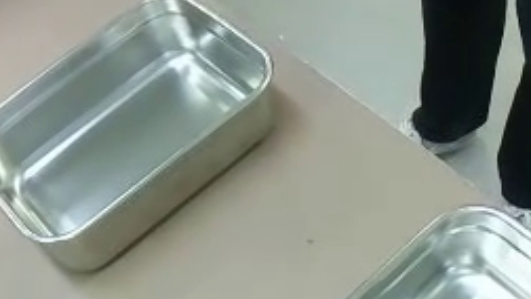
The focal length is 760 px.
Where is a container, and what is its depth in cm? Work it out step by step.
Position in the image: (138, 118)
Endpoints: (11, 217), (240, 35)
Size in the image = √((240 - 11)² + (217 - 35)²) = 293 px
True size ≈ 19.0 cm
Distance = focal length × true size / size in the image = 760 × 19.0 / 293 = 49.3 cm
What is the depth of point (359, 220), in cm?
45.0
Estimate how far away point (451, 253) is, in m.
0.40
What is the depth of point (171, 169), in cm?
43.7
